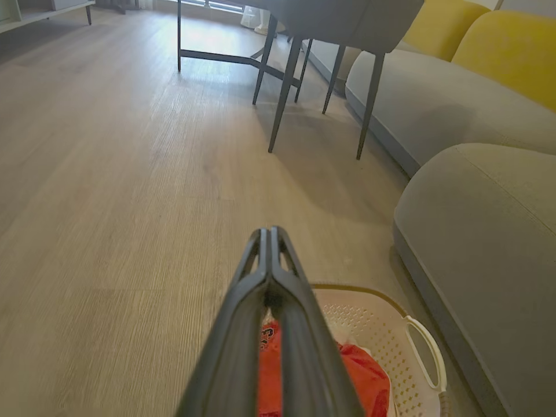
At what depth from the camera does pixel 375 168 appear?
1193 millimetres

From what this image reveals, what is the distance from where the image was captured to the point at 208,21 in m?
3.220

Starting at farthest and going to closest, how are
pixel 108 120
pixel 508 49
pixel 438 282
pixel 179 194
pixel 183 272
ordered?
1. pixel 508 49
2. pixel 108 120
3. pixel 179 194
4. pixel 183 272
5. pixel 438 282

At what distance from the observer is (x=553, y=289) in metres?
0.393

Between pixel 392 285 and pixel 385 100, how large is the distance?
0.955 m

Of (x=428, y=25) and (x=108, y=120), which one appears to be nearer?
(x=108, y=120)

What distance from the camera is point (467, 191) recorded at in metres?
0.548

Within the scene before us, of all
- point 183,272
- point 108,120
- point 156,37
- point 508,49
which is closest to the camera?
point 183,272

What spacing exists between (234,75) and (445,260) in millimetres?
1709

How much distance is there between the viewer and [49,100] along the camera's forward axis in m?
1.171

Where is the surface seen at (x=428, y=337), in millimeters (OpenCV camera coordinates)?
(230, 197, 434)

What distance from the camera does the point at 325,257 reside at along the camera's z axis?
760 millimetres

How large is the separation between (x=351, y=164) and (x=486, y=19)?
4.627ft

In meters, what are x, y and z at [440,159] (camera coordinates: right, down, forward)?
(0.367, -0.111, 0.635)

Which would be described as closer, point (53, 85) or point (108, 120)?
point (108, 120)

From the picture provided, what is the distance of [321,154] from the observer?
120.9 centimetres

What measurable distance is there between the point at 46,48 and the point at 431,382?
96.07 inches

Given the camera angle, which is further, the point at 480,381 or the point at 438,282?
the point at 438,282

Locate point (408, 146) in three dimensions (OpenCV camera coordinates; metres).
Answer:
(0.527, -0.253, 1.137)

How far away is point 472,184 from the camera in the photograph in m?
0.543

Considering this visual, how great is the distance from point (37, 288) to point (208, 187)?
490 mm

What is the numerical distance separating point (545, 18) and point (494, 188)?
1.566 m

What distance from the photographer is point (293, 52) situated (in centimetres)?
99.0
